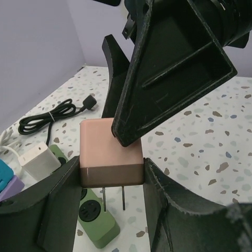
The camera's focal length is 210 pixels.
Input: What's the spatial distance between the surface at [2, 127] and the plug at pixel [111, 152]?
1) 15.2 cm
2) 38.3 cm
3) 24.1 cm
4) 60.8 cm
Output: 4) 60.8 cm
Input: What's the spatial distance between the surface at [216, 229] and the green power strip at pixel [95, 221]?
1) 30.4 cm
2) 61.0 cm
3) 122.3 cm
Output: 1) 30.4 cm
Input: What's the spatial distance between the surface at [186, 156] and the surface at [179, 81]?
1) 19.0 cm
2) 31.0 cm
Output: 2) 31.0 cm
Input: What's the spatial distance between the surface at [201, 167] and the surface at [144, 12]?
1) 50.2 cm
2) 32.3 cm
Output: 2) 32.3 cm
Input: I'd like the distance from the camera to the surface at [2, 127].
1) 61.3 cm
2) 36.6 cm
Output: 1) 61.3 cm
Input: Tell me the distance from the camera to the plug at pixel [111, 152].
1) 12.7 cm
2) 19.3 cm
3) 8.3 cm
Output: 1) 12.7 cm
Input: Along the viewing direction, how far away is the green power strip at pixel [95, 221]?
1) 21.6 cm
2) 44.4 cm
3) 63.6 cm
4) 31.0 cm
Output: 4) 31.0 cm
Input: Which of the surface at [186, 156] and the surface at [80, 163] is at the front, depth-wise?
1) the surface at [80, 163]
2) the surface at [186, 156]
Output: 1) the surface at [80, 163]
